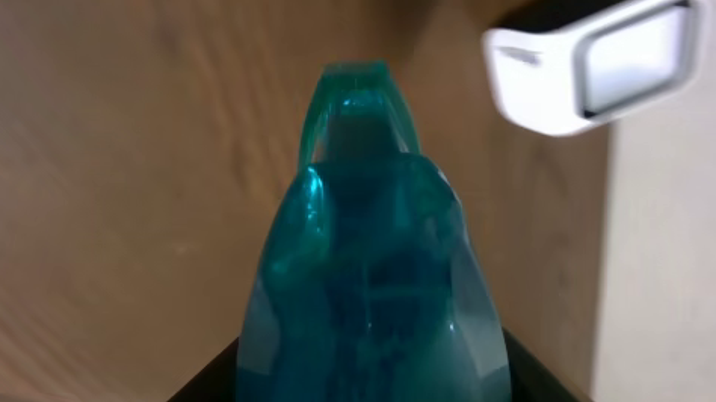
The offset in depth of the spot at pixel column 538, row 322 relative to the spot at pixel column 154, row 174 is 37.3 centimetres.
The estimated depth of the spot at pixel column 648, row 50 from the camera is 32.5 centimetres.
In this photo, of the spot at pixel column 58, row 333 and the spot at pixel column 691, row 153, the more distant one is the spot at pixel column 691, row 153.
A straight line from the spot at pixel column 648, row 50 to the spot at pixel column 154, row 174 would be 33.0 centimetres long.
The spot at pixel column 20, row 313 appears at a camera distance of 29.0 centimetres.
In this image, the depth of the spot at pixel column 277, row 124 is roughly 30.8 centimetres.
